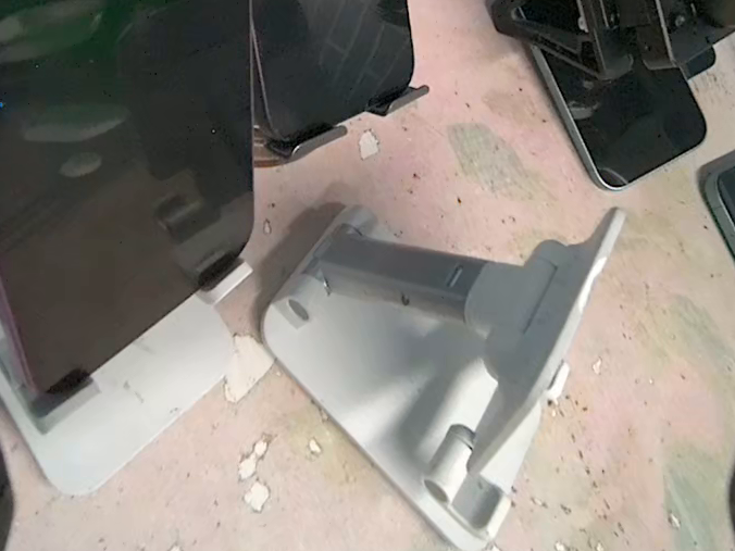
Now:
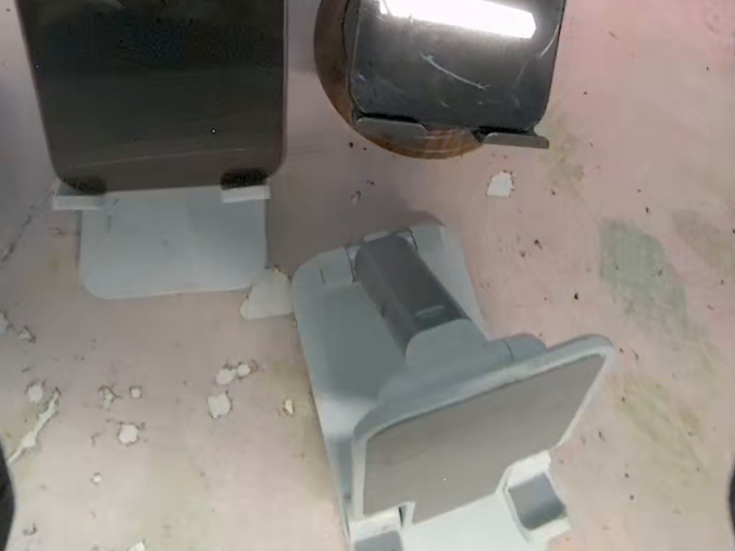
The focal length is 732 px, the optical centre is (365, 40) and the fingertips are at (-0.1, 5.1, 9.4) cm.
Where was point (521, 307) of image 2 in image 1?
[431, 233]
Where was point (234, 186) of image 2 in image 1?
[218, 281]
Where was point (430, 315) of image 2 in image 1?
[461, 277]
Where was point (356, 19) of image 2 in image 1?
[254, 52]
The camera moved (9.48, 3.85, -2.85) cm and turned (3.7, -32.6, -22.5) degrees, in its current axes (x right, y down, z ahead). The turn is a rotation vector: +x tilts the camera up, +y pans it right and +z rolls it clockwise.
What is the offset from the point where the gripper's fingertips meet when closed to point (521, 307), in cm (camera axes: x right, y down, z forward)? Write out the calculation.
In image 1: (431, 233)
Lens distortion: small
Without the rotation = (431, 233) rotated by (-3.7, 32.6, 22.5) degrees = (802, 441)
Parallax in x = 802 - 521 = 281 px
Pixels from centre = 802 - 365 = 437 px
Depth = (focal length * move right - pixels from centre * move ahead) / parallax = (732 * 9.48 - 437 * (-2.85)) / 281 = (6939.36 - (-1245.45)) / 281 = 8184.81 / 281 = 29.1 cm
Right of the camera ≈ 6.2 cm
Down from the camera ≈ 9.8 cm
From the fingertips = (right, down, depth) - fingertips = (6.2, 9.8, 29.1) - (-0.1, 5.1, 9.4) = (6.3, 4.7, 19.7) cm
Is that point where the fingertips would close? no
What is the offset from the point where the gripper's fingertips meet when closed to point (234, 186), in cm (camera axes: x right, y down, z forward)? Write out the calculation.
In image 1: (218, 281)
Lens distortion: small
Without the rotation = (218, 281) rotated by (-3.7, 32.6, 22.5) degrees = (541, 345)
Parallax in x = 541 - 234 = 307 px
Pixels from centre = 541 - 365 = 176 px
Depth = (focal length * move right - pixels from centre * move ahead) / parallax = (732 * 9.48 - 176 * (-2.85)) / 307 = (6939.36 - (-501.6)) / 307 = 7440.96 / 307 = 24.2 cm
Right of the camera ≈ -4.3 cm
Down from the camera ≈ 4.5 cm
From the fingertips = (right, down, depth) - fingertips = (-4.3, 4.5, 24.2) - (-0.1, 5.1, 9.4) = (-4.2, -0.6, 14.8) cm
Is that point where the fingertips would close? no
